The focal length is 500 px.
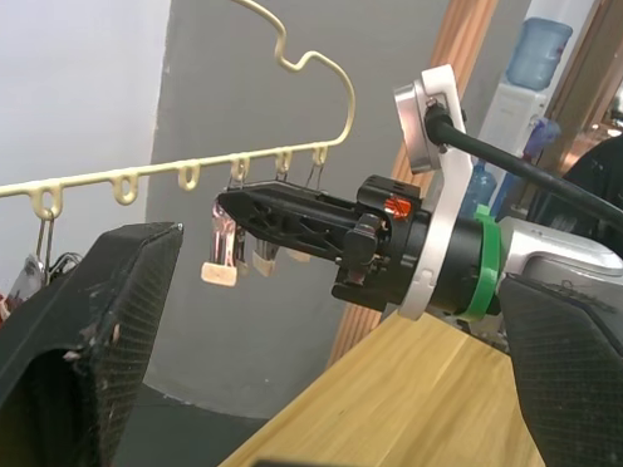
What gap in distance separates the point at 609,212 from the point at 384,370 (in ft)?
1.359

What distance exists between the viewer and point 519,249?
21.3cm

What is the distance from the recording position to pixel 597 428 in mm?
72

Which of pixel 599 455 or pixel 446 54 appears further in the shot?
pixel 446 54

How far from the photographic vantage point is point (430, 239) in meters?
0.216

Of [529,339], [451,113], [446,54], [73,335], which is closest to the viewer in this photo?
[73,335]

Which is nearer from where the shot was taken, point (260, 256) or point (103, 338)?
point (103, 338)

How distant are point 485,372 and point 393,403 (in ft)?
0.476

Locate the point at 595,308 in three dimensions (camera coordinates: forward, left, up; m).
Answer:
(0.082, -0.048, -0.013)

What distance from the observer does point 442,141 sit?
0.660 ft

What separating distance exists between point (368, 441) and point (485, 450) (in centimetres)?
11.9

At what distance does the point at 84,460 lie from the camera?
68 mm

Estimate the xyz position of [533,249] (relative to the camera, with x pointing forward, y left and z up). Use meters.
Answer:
(0.212, -0.095, -0.007)

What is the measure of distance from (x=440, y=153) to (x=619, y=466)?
0.158 metres

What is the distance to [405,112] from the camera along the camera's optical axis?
0.208 metres

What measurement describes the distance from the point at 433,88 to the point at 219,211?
109 mm

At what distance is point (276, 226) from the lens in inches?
8.90

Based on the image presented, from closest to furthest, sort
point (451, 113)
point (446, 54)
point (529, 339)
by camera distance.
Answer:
point (529, 339) → point (451, 113) → point (446, 54)

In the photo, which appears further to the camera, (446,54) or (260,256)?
(446,54)

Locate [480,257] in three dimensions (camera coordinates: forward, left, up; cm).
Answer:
(21.6, -7.3, -1.1)

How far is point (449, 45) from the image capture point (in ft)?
1.578

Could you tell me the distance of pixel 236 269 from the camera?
0.246 metres
